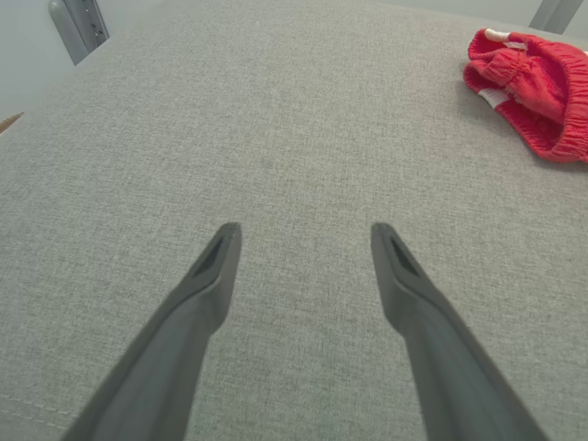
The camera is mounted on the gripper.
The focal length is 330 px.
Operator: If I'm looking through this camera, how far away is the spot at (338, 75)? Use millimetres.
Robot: 262 mm
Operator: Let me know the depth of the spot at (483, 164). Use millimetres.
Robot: 211 mm
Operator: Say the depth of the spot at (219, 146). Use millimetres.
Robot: 214 mm
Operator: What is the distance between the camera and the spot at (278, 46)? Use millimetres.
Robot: 291 mm
